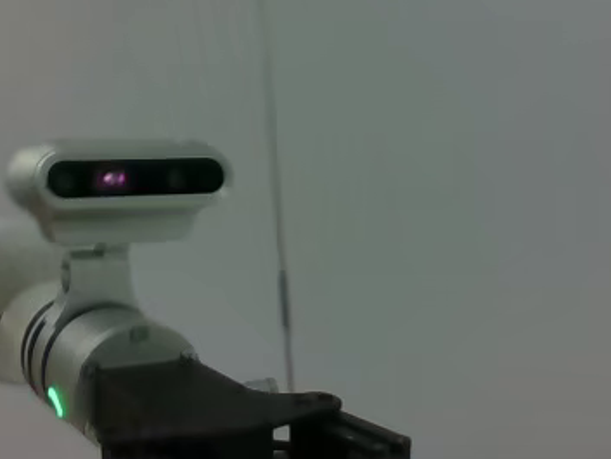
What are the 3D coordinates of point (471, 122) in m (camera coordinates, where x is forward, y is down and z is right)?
(0.803, -0.082, 0.127)

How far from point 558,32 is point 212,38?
10.36 inches

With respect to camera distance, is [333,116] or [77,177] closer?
[77,177]

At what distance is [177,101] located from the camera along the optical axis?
2.544 ft

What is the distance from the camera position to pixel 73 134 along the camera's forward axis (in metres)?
0.771

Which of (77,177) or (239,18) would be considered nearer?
(77,177)

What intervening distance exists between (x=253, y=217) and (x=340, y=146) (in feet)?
0.278

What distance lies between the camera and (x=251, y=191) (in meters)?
0.787

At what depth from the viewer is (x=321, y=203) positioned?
79.4 centimetres

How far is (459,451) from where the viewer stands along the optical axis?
2.705 ft

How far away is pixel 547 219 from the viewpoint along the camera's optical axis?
2.682 ft

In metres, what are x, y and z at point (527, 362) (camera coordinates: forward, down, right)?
(0.826, 0.104, 0.173)

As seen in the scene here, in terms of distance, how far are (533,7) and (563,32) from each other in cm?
3.0

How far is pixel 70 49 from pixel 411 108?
25.7 centimetres

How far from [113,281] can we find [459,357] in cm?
41.5

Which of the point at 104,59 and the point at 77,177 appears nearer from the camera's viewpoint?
the point at 77,177

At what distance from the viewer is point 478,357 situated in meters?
0.821

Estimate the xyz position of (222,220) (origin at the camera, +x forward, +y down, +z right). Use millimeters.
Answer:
(787, -7, -63)

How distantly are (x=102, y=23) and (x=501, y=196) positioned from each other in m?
0.328

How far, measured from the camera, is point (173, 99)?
0.775 metres

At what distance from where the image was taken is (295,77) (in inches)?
30.82
